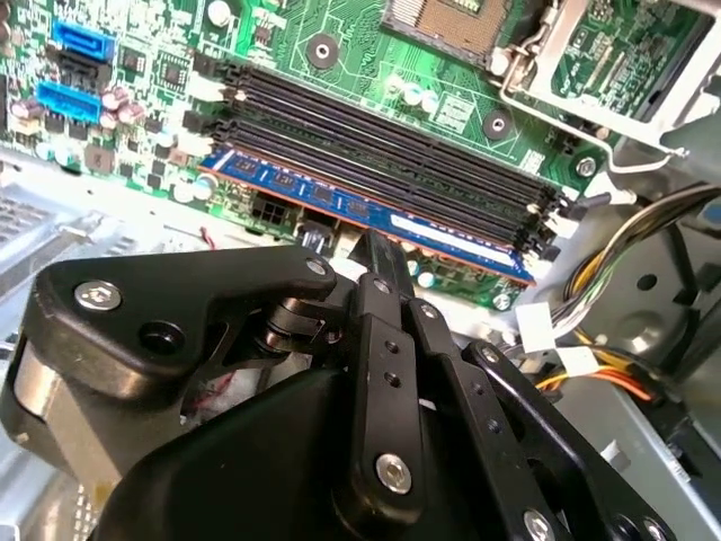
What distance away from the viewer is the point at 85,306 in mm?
65

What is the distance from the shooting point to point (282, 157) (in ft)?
0.59

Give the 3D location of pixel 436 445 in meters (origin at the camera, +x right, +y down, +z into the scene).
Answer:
(0.014, 0.033, 0.083)

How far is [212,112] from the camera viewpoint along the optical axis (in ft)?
0.54

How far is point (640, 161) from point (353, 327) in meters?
0.17

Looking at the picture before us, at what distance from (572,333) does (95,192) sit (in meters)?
0.24

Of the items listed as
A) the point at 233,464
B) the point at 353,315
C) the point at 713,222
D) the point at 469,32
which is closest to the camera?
the point at 233,464

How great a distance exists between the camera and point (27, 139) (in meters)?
0.18

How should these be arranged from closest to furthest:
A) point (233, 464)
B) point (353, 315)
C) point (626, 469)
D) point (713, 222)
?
1. point (233, 464)
2. point (353, 315)
3. point (626, 469)
4. point (713, 222)

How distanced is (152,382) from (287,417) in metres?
0.02

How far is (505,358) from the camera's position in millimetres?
122

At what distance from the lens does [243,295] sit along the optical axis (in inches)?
3.50

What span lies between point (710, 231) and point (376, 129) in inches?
6.71

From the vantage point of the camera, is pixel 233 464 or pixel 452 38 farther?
pixel 452 38

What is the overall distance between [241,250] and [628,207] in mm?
185

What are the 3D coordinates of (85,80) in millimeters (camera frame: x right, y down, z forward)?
(-106, -73, 170)

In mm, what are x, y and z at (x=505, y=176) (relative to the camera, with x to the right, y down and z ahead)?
(61, -39, 186)

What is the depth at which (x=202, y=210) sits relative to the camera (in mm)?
198

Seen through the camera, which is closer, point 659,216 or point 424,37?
point 424,37

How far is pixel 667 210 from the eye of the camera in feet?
0.61

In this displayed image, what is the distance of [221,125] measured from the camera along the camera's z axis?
16.7 centimetres

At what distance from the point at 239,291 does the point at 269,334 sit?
0.02 m

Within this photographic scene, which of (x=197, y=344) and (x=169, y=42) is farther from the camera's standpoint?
(x=169, y=42)
